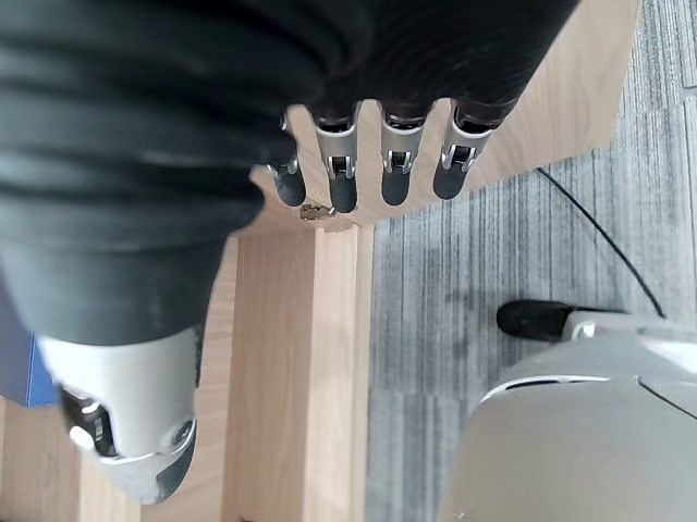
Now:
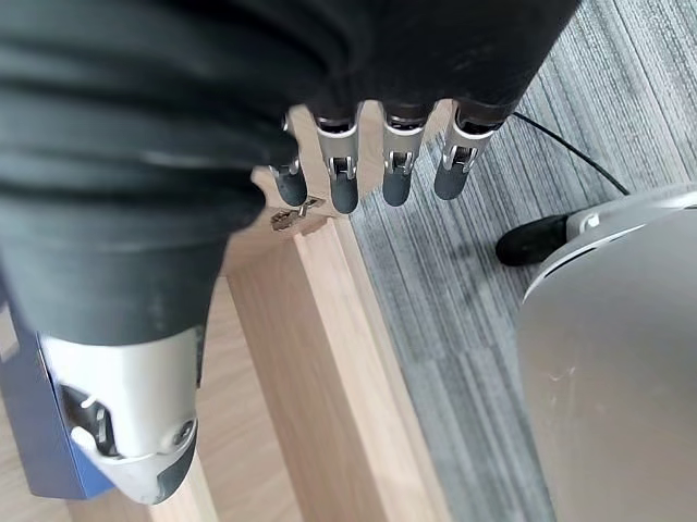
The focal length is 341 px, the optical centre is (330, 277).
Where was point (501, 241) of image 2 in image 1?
[504, 308]
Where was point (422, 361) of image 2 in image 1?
[391, 390]
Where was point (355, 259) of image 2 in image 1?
[365, 272]
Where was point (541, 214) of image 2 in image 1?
[550, 297]
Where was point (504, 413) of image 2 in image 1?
[449, 467]
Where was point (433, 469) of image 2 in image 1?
[363, 495]
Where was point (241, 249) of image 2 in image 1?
[264, 223]
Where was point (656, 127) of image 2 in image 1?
[685, 255]
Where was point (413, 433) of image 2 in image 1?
[357, 454]
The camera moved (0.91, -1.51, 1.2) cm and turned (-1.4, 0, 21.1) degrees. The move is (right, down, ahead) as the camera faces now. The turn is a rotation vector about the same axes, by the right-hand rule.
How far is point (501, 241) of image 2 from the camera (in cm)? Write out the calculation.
Match in image 1: (504, 308)
Lens distortion: small
With the camera's turn undone = (504, 308) rotated by (1.4, 0, -21.1) degrees = (502, 235)
Disparity in y = 235 - 241 = -6 px, too small to triangulate
Depth by eye: about 56.9 cm
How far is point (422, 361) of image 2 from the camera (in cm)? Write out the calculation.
Match in image 1: (391, 390)
Lens distortion: small
With the camera's turn undone = (391, 390) rotated by (1.4, 0, -21.1) degrees = (425, 352)
Disparity in y = 352 - 361 = -9 px, too small to triangulate
Depth by eye: about 66.9 cm
